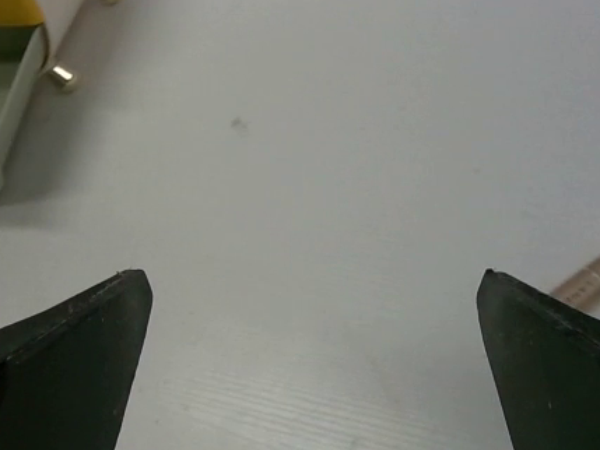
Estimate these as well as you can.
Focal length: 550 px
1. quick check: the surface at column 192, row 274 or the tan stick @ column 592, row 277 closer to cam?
tan stick @ column 592, row 277
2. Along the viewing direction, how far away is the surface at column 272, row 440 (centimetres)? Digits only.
34.2
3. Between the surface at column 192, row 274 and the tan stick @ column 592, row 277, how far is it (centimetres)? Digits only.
27.0
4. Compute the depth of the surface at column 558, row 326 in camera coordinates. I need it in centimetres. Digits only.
10.0
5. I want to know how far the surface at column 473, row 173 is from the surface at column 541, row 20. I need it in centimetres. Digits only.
17.8
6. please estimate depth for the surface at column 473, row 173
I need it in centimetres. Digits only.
41.1
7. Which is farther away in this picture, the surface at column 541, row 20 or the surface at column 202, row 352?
surface at column 541, row 20
